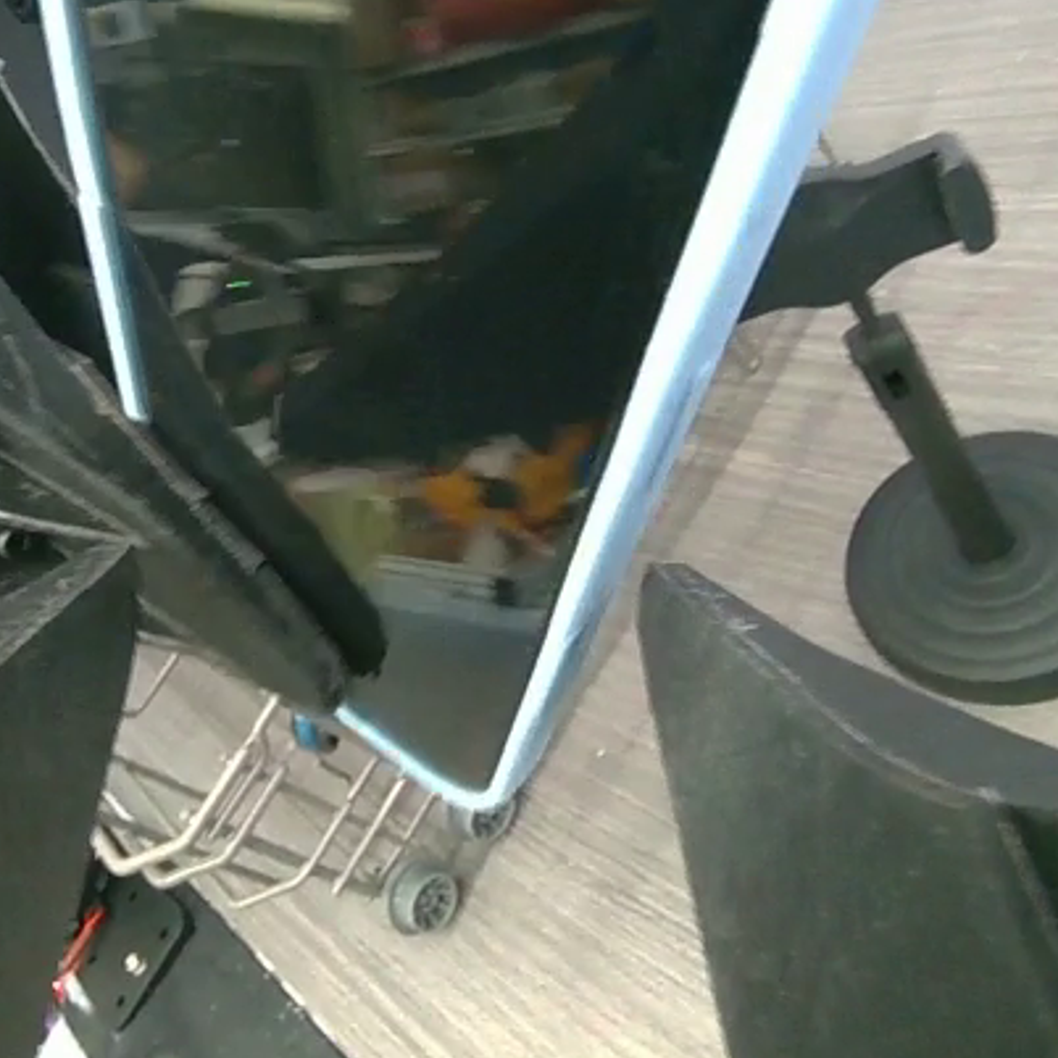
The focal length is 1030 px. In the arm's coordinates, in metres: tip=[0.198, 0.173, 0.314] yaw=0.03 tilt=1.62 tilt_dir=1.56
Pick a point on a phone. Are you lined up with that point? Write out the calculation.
Phone: pixel (427, 269)
Where the gripper would land if lowered vertically: (384, 578)
Offset right in the image ≈ 0.042 m
Offset up in the image ≈ -0.011 m (as if seen from straight overhead; perspective puts the point's pixel above the landing spot)
Image right, in the arm's axes = (cos(yaw), sin(yaw)) = (cos(0.03), sin(0.03)) = (1.000, 0.030)
Image up, in the arm's axes = (-sin(yaw), cos(yaw)) = (-0.030, 1.000)
Move = offset right × image right + offset up × image up = 0.042 × (1.000, 0.030) + (-0.011) × (-0.030, 1.000) = (0.042, -0.010) m
Goal = tip + move = (0.198, 0.173) + (0.042, -0.010) = (0.240, 0.163) m
Distance to move = √(0.042² + (-0.010)²) = 0.043 m
Lined up (within 0.02 m)? 0.043 ≥ 0.02, so no
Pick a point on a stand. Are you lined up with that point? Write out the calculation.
Stand: pixel (1011, 567)
Where the gripper would land if lowered vertically: (384, 578)
Offset right in the image ≈ 0.073 m
Offset up in the image ≈ 0.140 m
Image right, in the arm's axes = (cos(yaw), sin(yaw)) = (cos(0.03), sin(0.03)) = (1.000, 0.030)
Image up, in the arm's axes = (-sin(yaw), cos(yaw)) = (-0.030, 1.000)
Move = offset right × image right + offset up × image up = 0.073 × (1.000, 0.030) + 0.140 × (-0.030, 1.000) = (0.069, 0.142) m
Goal = tip + move = (0.198, 0.173) + (0.069, 0.142) = (0.267, 0.315) m
Distance to move = √(0.069² + 0.142²) = 0.158 m
Lined up (within 0.02 m)? 0.158 ≥ 0.02, so no
